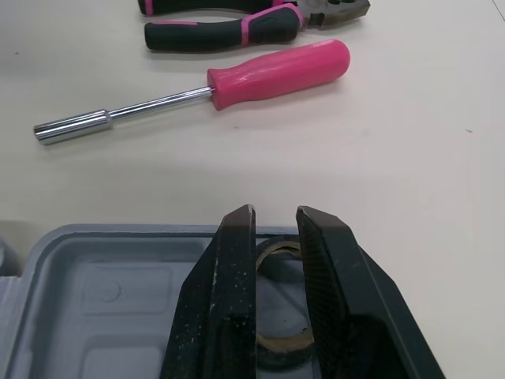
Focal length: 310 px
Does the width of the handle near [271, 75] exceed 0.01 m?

Yes

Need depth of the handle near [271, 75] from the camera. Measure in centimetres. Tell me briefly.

The handle near [271, 75] has a depth from the camera of 16.6 cm.

